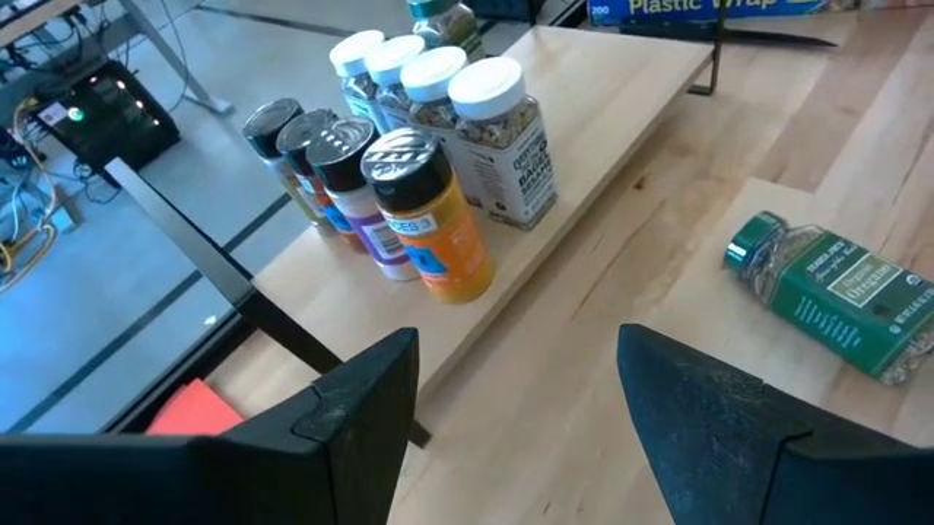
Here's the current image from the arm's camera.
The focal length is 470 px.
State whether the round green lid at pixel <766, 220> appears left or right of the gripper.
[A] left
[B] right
B
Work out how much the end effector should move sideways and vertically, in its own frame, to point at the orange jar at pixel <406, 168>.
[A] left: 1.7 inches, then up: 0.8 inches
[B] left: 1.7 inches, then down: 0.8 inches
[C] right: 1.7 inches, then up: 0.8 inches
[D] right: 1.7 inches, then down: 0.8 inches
A
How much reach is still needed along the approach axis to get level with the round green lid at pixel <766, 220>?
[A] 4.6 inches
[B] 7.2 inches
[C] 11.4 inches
B
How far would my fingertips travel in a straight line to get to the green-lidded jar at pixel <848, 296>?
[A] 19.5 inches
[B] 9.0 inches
B
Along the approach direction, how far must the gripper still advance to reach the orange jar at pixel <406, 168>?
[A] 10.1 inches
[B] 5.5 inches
B
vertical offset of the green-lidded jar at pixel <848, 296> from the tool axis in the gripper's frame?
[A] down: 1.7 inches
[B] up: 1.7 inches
A
